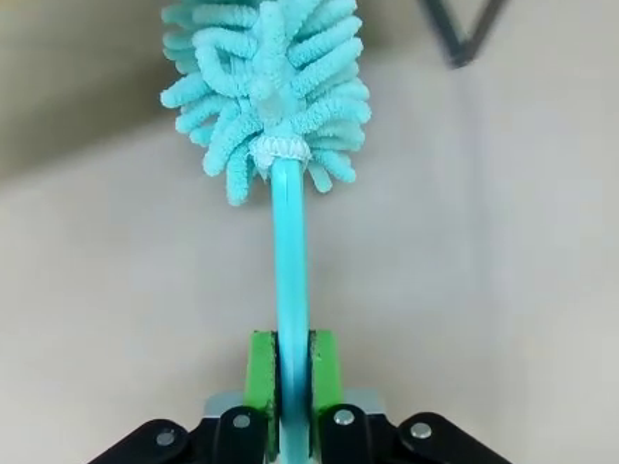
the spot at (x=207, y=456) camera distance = 0.093 m.
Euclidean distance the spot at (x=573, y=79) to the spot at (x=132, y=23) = 0.238 m.
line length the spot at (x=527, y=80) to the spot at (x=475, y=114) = 0.033 m.
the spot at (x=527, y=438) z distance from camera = 0.213 m.
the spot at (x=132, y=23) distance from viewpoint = 0.262 m.
